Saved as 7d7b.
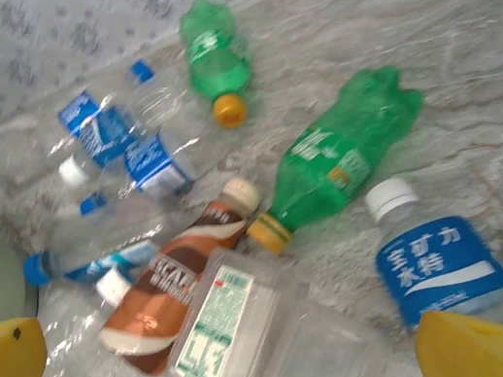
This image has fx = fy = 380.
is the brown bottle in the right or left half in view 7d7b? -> left
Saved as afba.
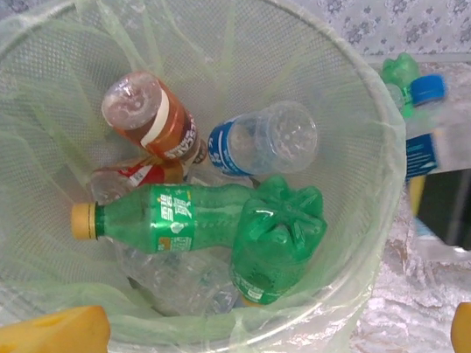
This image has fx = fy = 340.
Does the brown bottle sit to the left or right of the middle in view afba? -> left
